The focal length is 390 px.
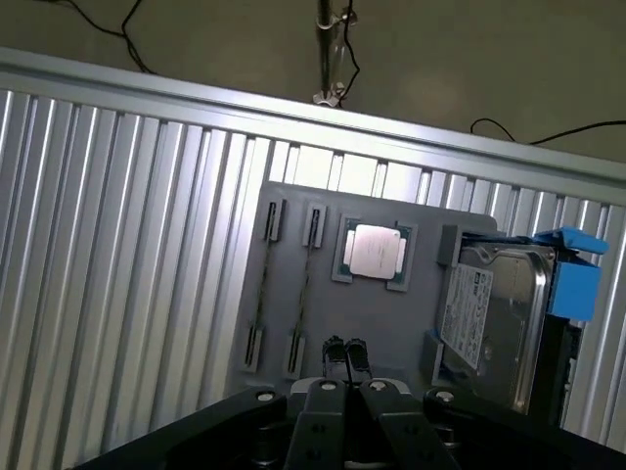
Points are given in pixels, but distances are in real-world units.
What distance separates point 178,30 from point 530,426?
1.348m

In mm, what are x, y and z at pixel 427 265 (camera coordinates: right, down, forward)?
(99, 23, 330)

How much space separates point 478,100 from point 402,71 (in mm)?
246

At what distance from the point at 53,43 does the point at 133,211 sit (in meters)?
1.194

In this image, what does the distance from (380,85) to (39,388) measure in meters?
1.105

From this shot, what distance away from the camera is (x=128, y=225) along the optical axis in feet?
1.134

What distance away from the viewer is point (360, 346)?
146mm

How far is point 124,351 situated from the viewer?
347 mm

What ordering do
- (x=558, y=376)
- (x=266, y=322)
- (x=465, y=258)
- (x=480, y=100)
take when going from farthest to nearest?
(x=480, y=100) > (x=266, y=322) > (x=465, y=258) > (x=558, y=376)

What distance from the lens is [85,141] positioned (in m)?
0.344

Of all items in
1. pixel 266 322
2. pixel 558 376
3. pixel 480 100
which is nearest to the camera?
pixel 558 376

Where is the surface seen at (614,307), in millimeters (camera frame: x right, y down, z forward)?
(268, 61, 337)

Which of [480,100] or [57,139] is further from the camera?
[480,100]

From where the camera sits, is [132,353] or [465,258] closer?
[465,258]

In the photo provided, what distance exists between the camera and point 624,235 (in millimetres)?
336

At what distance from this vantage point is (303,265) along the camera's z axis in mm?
332

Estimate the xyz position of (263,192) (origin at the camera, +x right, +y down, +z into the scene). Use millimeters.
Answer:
(-43, -41, 339)

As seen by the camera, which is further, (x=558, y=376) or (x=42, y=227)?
(x=42, y=227)

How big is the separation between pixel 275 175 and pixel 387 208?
0.336 ft

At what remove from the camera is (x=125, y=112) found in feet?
1.128

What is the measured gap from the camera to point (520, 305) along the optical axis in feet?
0.644

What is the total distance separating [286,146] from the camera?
1.123ft

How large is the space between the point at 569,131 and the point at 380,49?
2.055 feet
